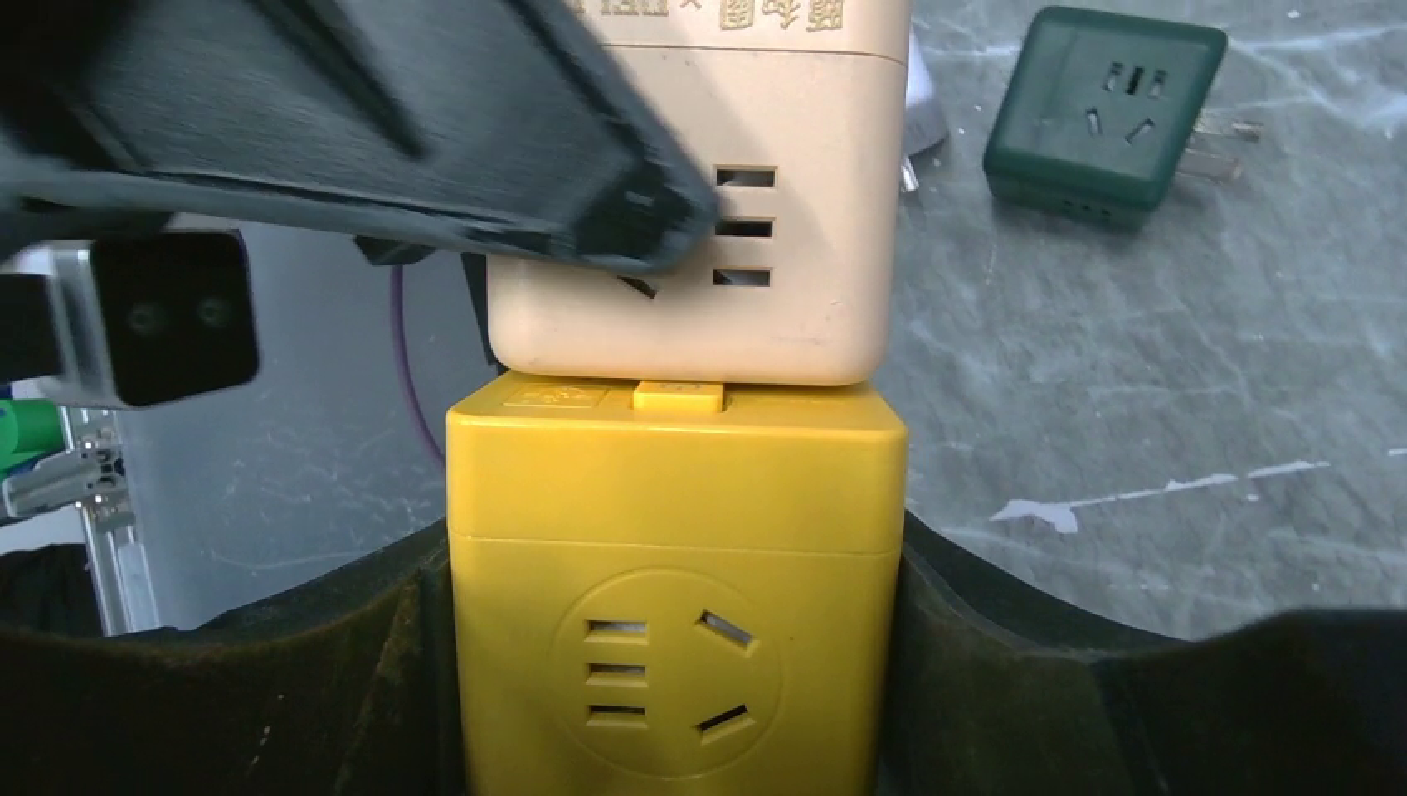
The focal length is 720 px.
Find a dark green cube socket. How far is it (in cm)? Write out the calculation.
Position in the image: (1110, 78)
Edge pixels: (1012, 79), (1187, 142)
Size in pixels = √((1187 - 1012)² + (142 - 79)²) = 186 px
Physical size ≈ 5.6 cm
Distance = focal length × physical size / size in pixels = 720 × 5.6 / 186 = 21.7 cm
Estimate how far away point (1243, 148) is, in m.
0.257
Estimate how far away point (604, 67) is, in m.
0.076
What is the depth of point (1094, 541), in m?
0.284
